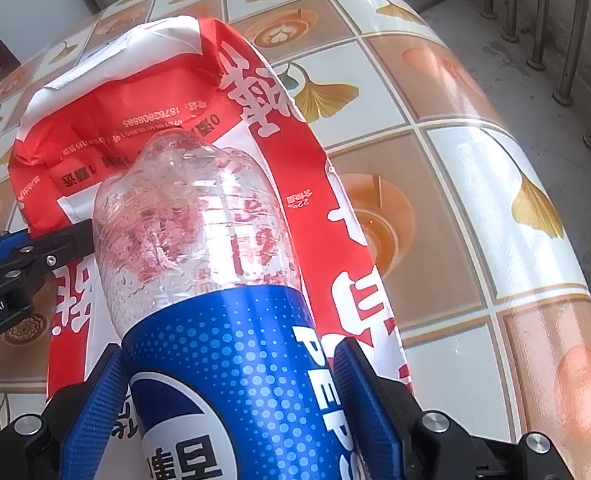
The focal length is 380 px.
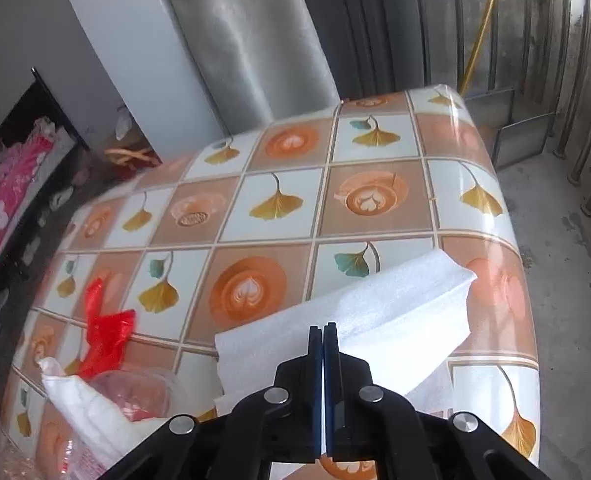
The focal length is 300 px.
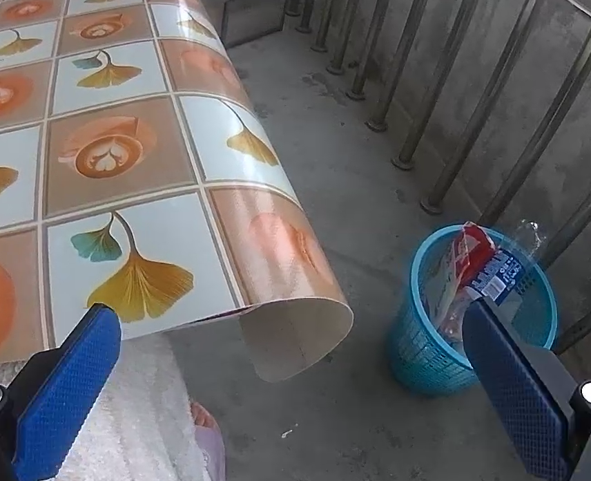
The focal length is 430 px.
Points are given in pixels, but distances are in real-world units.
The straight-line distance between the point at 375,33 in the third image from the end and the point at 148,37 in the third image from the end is 165 millimetres.
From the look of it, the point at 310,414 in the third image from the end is 88 millimetres from the camera.
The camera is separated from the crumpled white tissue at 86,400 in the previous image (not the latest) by 128 millimetres.
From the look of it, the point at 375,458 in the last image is 615 millimetres from the camera.
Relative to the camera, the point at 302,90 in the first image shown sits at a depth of 222 millimetres.
